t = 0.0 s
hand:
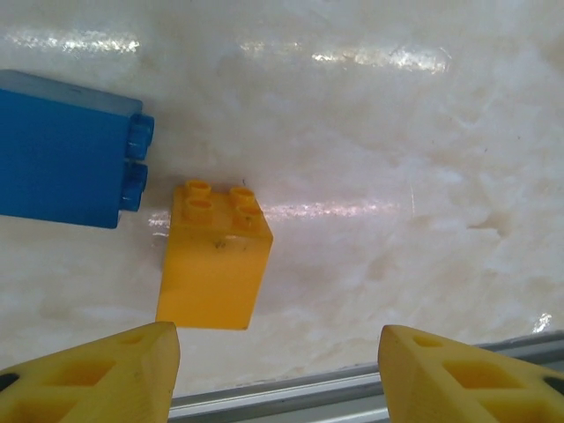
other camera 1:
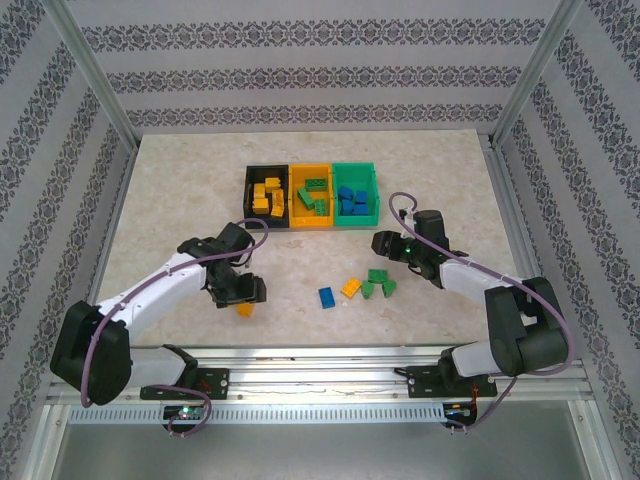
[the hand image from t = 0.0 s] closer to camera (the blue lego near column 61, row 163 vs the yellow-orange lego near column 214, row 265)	the blue lego
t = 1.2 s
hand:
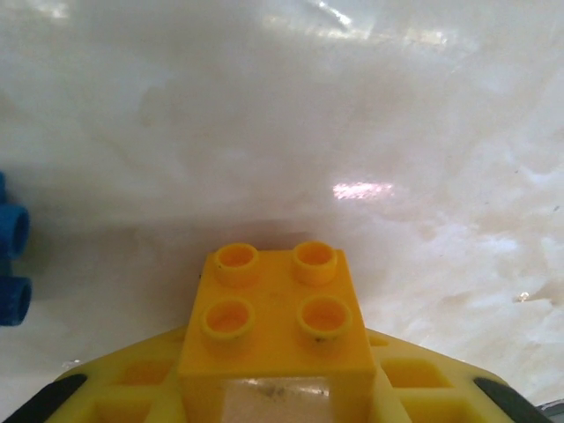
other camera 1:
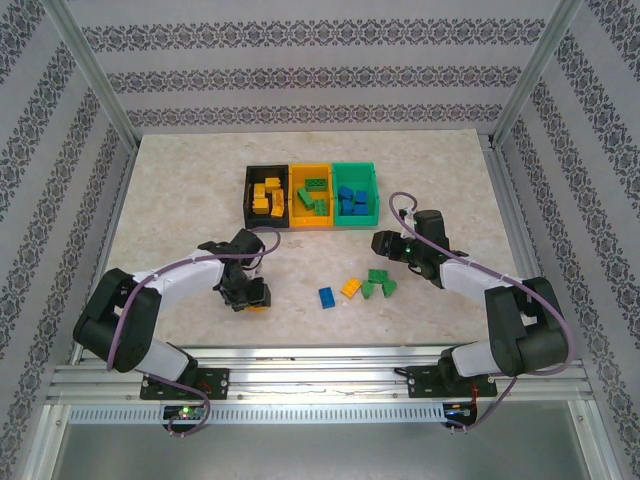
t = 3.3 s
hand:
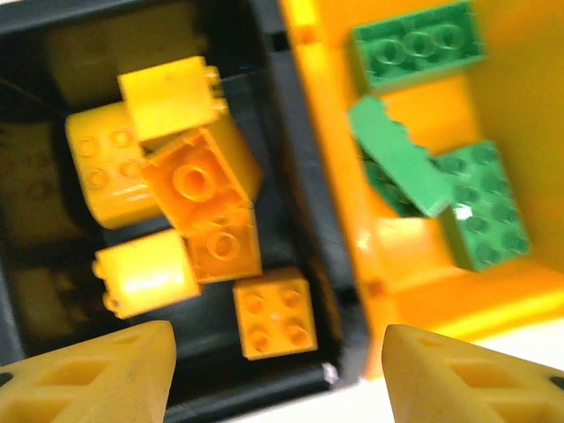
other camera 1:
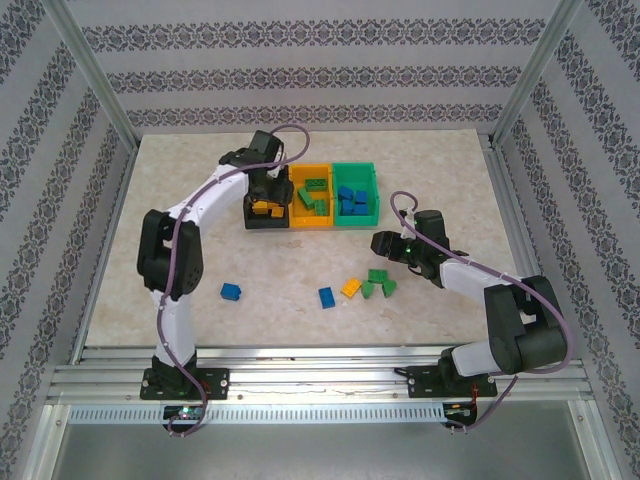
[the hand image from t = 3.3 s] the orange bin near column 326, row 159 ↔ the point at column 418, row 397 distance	7 centimeters
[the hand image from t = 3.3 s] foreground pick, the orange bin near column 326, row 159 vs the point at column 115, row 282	the orange bin near column 326, row 159
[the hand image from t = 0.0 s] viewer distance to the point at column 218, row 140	12 centimeters
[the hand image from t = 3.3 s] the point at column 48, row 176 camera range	15 centimeters
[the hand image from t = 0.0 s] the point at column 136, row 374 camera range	7 centimeters
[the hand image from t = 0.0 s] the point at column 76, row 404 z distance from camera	6 centimeters
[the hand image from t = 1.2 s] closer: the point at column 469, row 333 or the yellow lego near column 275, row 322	the yellow lego near column 275, row 322
